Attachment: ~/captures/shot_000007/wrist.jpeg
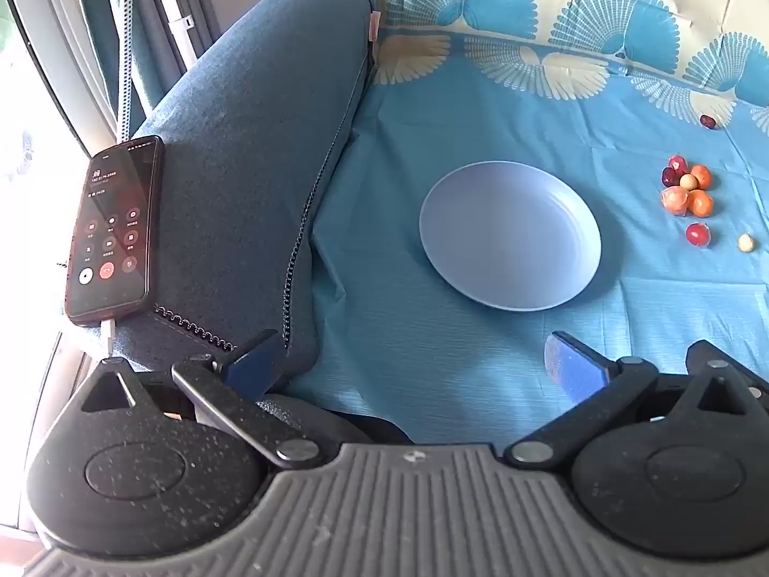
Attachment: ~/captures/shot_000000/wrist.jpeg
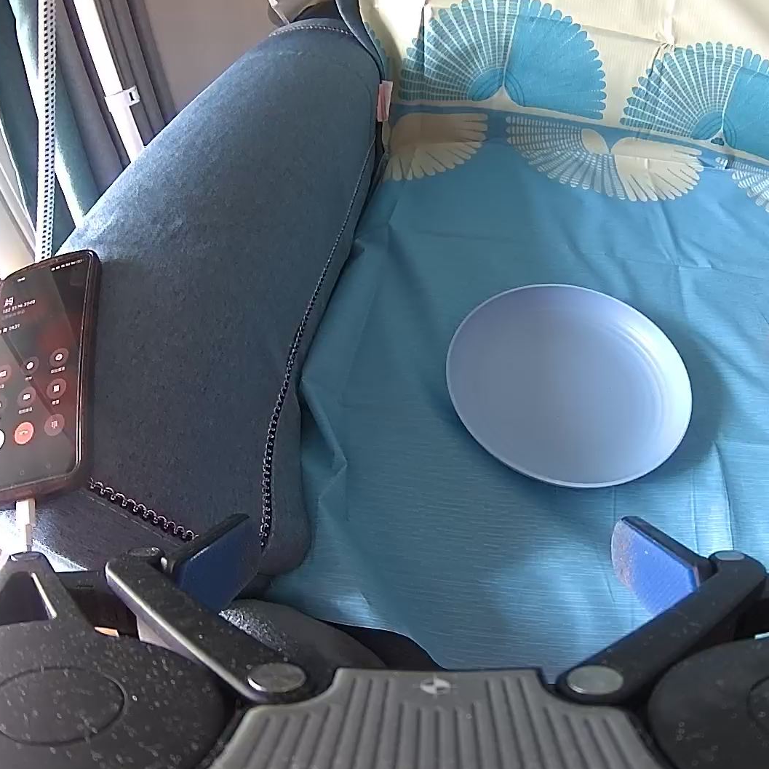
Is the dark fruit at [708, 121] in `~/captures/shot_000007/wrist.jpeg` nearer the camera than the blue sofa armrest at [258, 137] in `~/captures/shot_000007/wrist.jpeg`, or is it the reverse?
The blue sofa armrest.
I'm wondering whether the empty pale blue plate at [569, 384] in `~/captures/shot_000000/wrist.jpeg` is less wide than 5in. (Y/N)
N.
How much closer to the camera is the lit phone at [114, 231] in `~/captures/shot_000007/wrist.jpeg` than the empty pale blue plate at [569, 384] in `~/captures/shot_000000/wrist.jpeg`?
8.2in.
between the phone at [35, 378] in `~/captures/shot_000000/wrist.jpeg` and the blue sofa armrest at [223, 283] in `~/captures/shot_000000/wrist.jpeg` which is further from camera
The blue sofa armrest.
